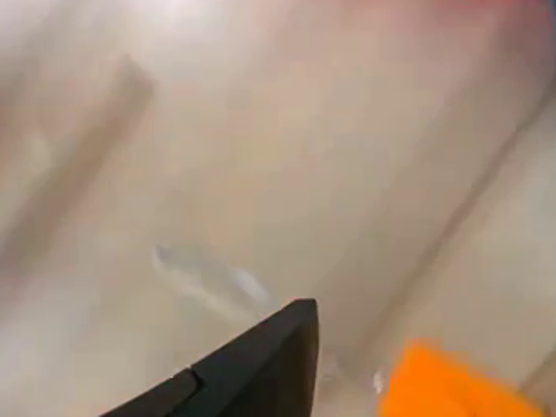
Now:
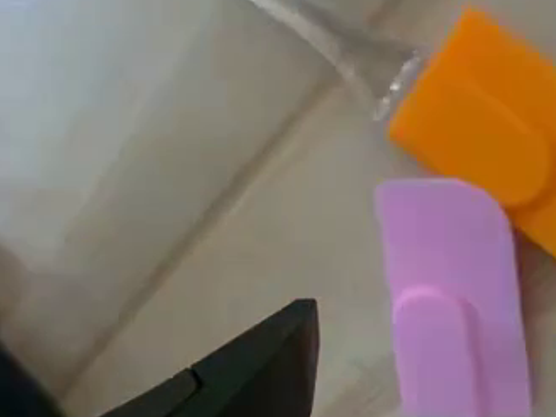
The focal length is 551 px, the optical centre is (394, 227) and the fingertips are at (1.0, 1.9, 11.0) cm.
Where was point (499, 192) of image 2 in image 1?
out of view
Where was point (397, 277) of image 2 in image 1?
out of view
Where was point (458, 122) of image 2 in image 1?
[417, 404]
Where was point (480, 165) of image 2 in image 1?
out of view
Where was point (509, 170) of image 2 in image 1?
out of view
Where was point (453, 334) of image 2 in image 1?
out of view
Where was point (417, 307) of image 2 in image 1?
out of view
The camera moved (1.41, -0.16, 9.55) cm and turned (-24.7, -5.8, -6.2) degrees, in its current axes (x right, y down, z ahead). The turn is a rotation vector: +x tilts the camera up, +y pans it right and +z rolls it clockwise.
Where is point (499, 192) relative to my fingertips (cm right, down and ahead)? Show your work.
In image 1: out of view, so can't triangulate
Depth by eye ≈ 11.8 cm
Right of the camera = (x - centre x) * depth / focal length = (499 - 394) * 11.8 / 551 = 2.2 cm
Down from the camera = (y - centre y) * depth / focal length = (192 - 227) * 11.8 / 551 = -0.7 cm
Offset = (right, down, depth) - fingertips = (2.2, -0.7, 11.8) - (1.0, 1.9, 11.0) = (1.2, -2.6, 0.8) cm
Between the fingers? no
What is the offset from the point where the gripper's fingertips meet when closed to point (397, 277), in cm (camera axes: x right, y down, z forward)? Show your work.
In image 1: out of view, so can't triangulate
Depth by eye ≈ 13.3 cm
Right of the camera = (x - centre x) * depth / focal length = (397 - 394) * 13.3 / 551 = 0.1 cm
Down from the camera = (y - centre y) * depth / focal length = (277 - 227) * 13.3 / 551 = 1.2 cm
Offset = (right, down, depth) - fingertips = (0.1, 1.2, 13.3) - (1.0, 1.9, 11.0) = (-0.9, -0.7, 2.3) cm
Between the fingers? no
